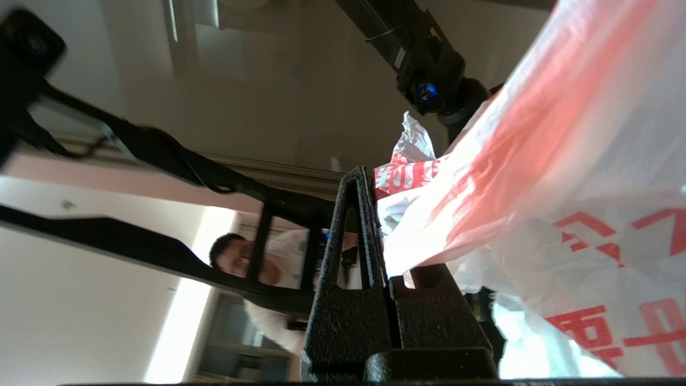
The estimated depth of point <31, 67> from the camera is 17cm.
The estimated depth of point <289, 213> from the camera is 31cm.
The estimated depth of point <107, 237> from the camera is 21cm.
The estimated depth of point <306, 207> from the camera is 31cm.
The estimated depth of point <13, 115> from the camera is 18cm.
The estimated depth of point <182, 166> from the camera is 25cm.
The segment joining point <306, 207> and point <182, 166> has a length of 11cm.
